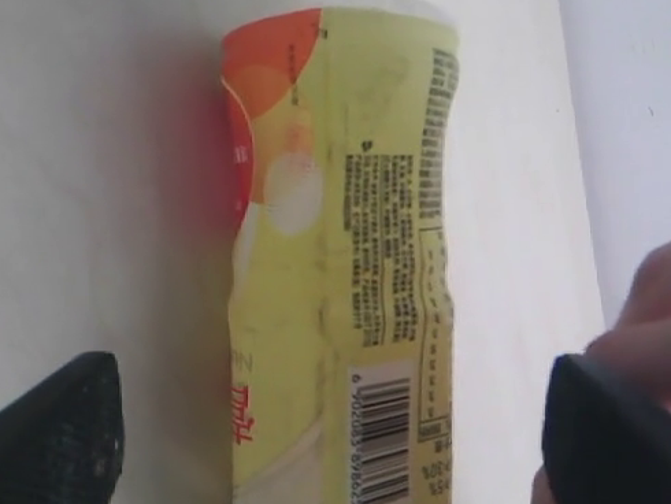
<question>Estimate depth: the yellow bottle at pixel [343, 269].</question>
<answer>0.161 m</answer>
<question>pixel [174, 180] or pixel [664, 462] nearer to camera</question>
<answer>pixel [664, 462]</answer>
<question>Would you say pixel [516, 15] sits under 0.2 m away from the camera? True or false?</question>
<answer>false</answer>
